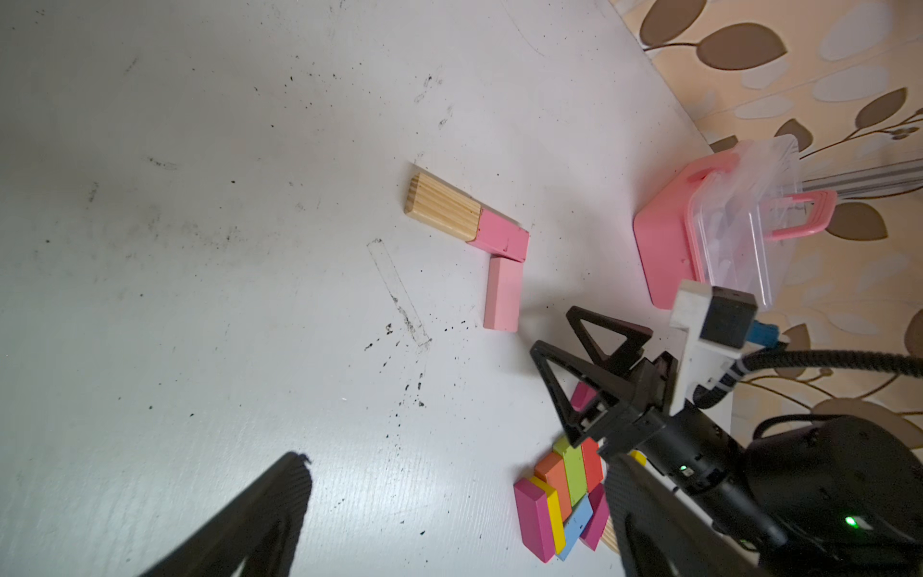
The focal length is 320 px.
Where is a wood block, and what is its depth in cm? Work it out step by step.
Position in the image: (437, 205)
Edges: (408, 191), (478, 222)
Apparent size = √((478 - 408)² + (222 - 191)²) = 77 px
Actual size ≈ 6.1 cm
Distance = focal length · actual size / apparent size = 320 · 6.1 / 77 = 25.4 cm
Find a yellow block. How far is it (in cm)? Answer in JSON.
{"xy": [540, 483], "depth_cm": 30.9}
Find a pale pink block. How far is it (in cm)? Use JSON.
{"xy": [505, 275], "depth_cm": 28.3}
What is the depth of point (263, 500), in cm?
7.4
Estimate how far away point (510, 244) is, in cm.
28.6
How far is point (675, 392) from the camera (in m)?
0.250
